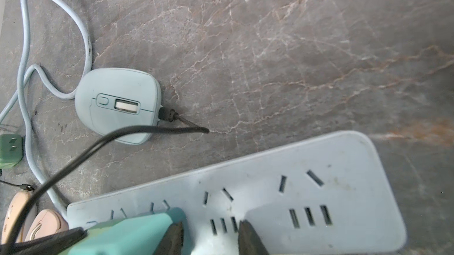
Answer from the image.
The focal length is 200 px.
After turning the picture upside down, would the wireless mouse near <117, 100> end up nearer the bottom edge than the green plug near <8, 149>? yes
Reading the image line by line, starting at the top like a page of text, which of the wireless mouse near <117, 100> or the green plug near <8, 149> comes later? the green plug
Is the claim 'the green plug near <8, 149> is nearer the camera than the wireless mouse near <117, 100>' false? yes
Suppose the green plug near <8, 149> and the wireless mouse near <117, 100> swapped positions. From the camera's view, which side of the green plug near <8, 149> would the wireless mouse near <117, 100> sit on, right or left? left
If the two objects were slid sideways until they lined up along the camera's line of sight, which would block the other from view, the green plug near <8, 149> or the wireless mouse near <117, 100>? the wireless mouse
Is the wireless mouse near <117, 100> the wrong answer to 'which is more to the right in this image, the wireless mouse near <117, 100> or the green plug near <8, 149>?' no
